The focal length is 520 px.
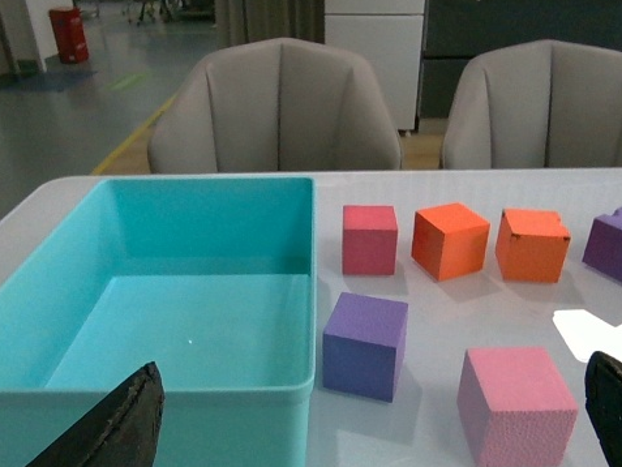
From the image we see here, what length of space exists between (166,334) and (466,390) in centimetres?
28.0

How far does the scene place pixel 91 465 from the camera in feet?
0.238

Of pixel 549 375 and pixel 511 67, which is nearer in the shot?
pixel 549 375

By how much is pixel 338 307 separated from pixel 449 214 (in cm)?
21.3

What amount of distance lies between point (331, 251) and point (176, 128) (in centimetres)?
52.1

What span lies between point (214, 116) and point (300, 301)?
1.979 ft

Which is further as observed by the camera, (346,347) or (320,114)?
(320,114)

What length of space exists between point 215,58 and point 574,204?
27.71 inches

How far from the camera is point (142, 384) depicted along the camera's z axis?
0.090 meters

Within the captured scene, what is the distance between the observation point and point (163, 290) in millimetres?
561

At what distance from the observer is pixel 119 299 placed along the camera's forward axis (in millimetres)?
547

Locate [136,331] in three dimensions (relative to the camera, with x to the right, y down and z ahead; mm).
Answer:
(-169, 95, 499)

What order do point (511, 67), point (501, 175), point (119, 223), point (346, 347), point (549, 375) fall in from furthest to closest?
point (511, 67)
point (501, 175)
point (119, 223)
point (346, 347)
point (549, 375)

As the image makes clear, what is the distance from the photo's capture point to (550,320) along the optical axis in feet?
1.671

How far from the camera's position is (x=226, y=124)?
40.41 inches

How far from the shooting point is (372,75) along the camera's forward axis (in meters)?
0.964

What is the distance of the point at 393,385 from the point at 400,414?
1.03 inches

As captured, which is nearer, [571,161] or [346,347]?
[346,347]

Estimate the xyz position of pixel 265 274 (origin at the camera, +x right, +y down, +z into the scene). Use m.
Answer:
(-0.051, 0.046, 0.586)

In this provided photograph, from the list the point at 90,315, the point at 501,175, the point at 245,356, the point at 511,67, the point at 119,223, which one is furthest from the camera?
the point at 511,67

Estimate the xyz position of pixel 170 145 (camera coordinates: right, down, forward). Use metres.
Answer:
(-0.269, -0.168, 1.001)

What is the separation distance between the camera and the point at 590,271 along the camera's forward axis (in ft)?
1.910

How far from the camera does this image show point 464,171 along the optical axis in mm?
854
